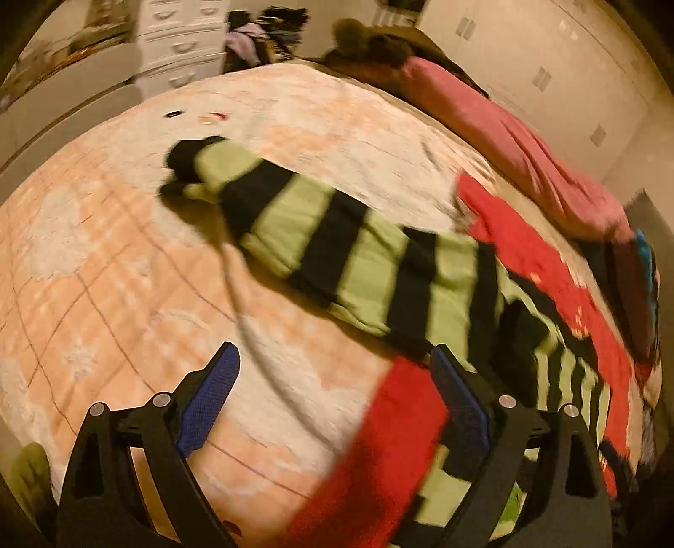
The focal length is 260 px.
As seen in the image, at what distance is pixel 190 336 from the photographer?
0.518ft

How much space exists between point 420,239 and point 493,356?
14.4 cm

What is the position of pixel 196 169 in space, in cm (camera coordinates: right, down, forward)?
(-11.8, -9.3, 18.5)

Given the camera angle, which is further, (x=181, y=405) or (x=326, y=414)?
(x=326, y=414)

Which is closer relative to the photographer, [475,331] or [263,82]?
[475,331]

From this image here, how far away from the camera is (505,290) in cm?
25.9

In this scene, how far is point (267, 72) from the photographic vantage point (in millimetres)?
507

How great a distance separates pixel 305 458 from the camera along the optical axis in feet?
0.448

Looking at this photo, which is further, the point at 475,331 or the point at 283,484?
the point at 475,331

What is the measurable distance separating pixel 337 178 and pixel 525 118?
100.55 inches

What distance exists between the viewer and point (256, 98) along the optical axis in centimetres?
38.2

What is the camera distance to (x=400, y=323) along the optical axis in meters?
0.207

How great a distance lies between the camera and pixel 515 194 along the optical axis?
54.1cm

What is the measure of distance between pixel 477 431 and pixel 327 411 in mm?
119

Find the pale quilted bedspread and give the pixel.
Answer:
(105,270)

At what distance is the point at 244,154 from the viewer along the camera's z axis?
0.231 metres

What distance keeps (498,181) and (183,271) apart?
702 mm

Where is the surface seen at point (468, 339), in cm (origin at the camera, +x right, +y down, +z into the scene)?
(12.5, 5.7, 21.5)
